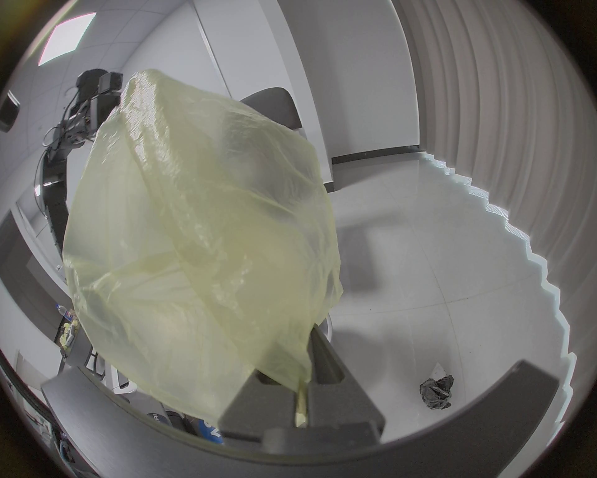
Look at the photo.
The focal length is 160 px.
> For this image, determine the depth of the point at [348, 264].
The camera is 75.6 cm from the point at [348, 264].
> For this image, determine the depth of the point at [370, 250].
The camera is 77.5 cm from the point at [370, 250].
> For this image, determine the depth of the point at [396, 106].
The camera is 125.2 cm from the point at [396, 106].
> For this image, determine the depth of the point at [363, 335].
The camera is 50.5 cm from the point at [363, 335].
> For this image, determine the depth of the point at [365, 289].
The camera is 63.3 cm from the point at [365, 289].
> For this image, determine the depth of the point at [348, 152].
The camera is 172.3 cm from the point at [348, 152].
